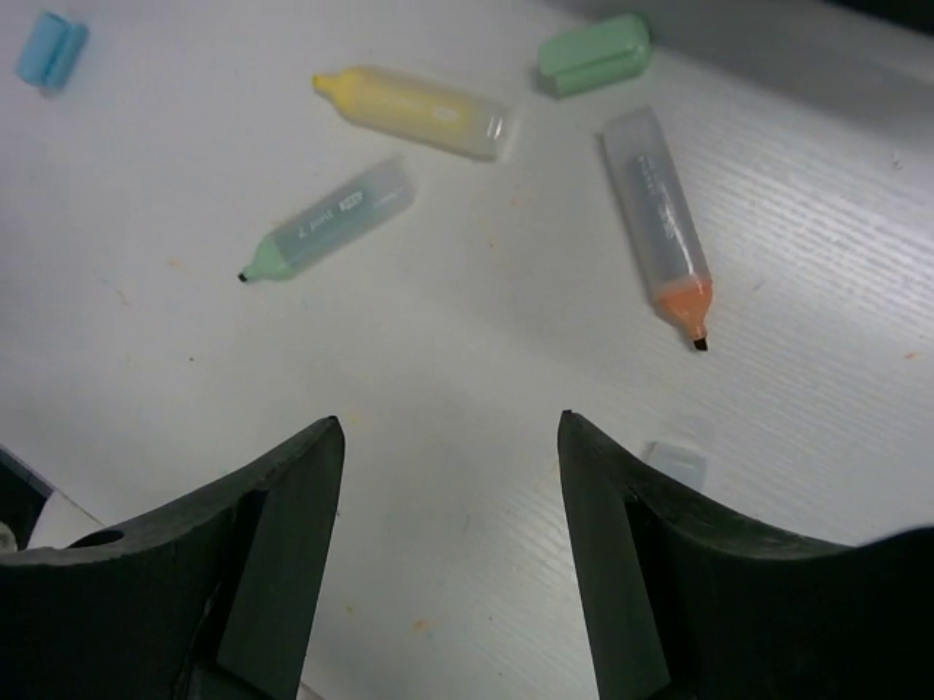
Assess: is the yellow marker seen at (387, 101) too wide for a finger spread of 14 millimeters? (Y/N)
Y.
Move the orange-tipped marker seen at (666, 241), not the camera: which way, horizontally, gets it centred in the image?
Left.
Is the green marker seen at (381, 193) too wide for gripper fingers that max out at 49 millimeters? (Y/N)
N.
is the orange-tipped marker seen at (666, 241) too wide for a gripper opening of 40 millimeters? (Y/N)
N.
